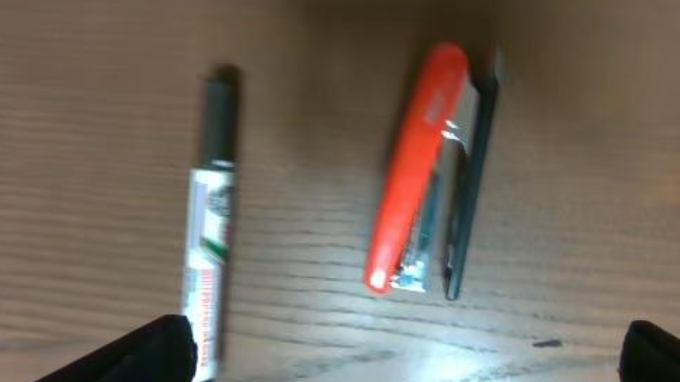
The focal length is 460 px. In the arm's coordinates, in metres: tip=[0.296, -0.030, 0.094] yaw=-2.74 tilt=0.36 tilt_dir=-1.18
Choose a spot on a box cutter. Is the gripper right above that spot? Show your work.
Box cutter: at (425, 216)
Spot straight below the gripper: (399, 244)
Offset right in the image ≈ 0.010 m
Offset up in the image ≈ 0.011 m
Image right, in the arm's axes = (cos(yaw), sin(yaw)) = (cos(-2.74), sin(-2.74)) = (-0.920, -0.391)
Image up, in the arm's axes = (-sin(yaw), cos(yaw)) = (0.391, -0.920)
Move = offset right · image right + offset up · image up = 0.010 · (-0.920, -0.391) + 0.011 · (0.391, -0.920) = (-0.005, -0.014) m
Goal = tip + move = (0.296, -0.030) + (-0.005, -0.014) = (0.291, -0.044) m
Distance to move = √((-0.005)² + (-0.014)²) = 0.015 m
Lined up (within 0.02 m)? 0.015 < 0.02, so yes
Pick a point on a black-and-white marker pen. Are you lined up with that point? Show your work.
Black-and-white marker pen: at (212, 173)
Spot straight below the gripper: (399, 244)
Offset right in the image ≈ -0.077 m
Offset up in the image ≈ 0.027 m
Image right, in the arm's axes = (cos(yaw), sin(yaw)) = (cos(-2.74), sin(-2.74)) = (-0.920, -0.391)
Image up, in the arm's axes = (-sin(yaw), cos(yaw)) = (0.391, -0.920)
Move = offset right · image right + offset up · image up = -0.077 · (-0.920, -0.391) + 0.027 · (0.391, -0.920) = (0.081, 0.005) m
Goal = tip + move = (0.296, -0.030) + (0.081, 0.005) = (0.377, -0.025) m
Distance to move = √(0.081² + 0.005²) = 0.081 m
Lined up (within 0.02 m)? 0.081 ≥ 0.02, so no
